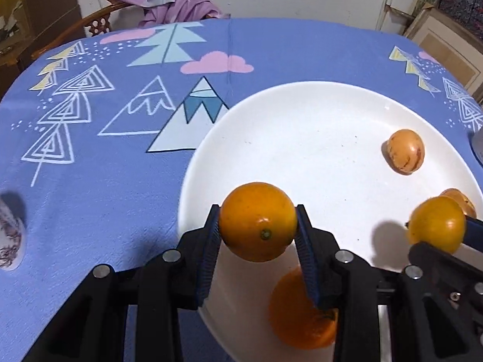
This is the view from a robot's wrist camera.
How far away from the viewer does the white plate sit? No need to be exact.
Around 20 centimetres
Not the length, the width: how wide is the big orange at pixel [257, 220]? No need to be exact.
Around 4 centimetres
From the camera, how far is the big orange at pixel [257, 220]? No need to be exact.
Around 9 centimetres
